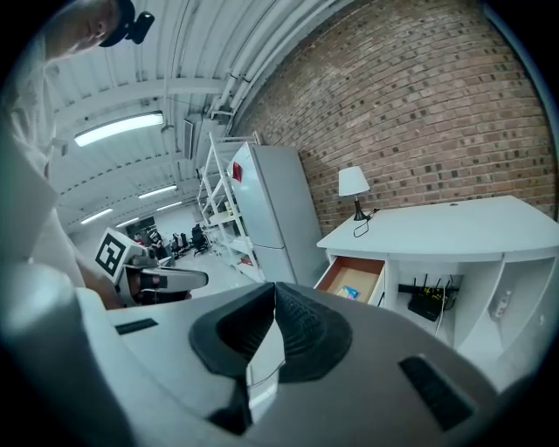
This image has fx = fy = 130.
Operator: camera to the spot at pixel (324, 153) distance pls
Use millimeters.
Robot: 1088 mm.
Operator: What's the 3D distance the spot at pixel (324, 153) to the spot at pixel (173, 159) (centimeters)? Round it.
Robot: 332 cm.
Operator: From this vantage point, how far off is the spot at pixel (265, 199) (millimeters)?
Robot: 956 mm.
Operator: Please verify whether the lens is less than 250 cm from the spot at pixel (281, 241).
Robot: Yes.
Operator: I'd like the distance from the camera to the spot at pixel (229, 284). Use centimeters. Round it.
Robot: 210 cm.
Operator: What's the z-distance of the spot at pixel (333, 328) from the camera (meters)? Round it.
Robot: 0.04 m.
